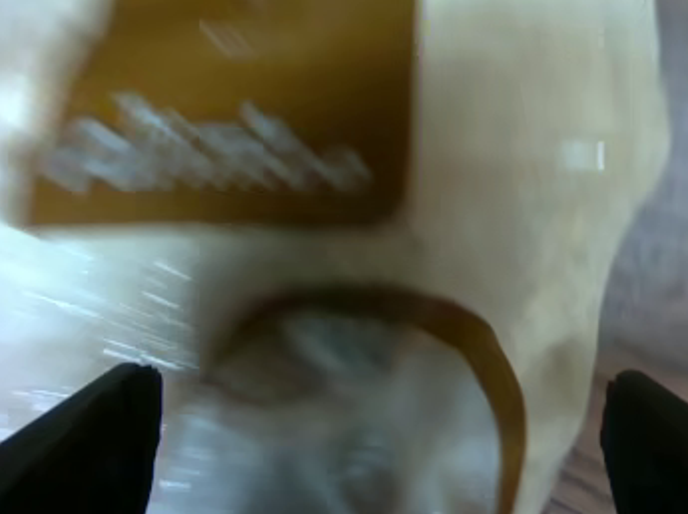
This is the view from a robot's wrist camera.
Q: Along the approach vector, what's the offset from the TCP to the snack bag at pixel x=264, y=168? In mm, please. Number only.
A: 50
Q: need to line the fingers up with the snack bag at pixel x=264, y=168, which way, left or right?
A: left
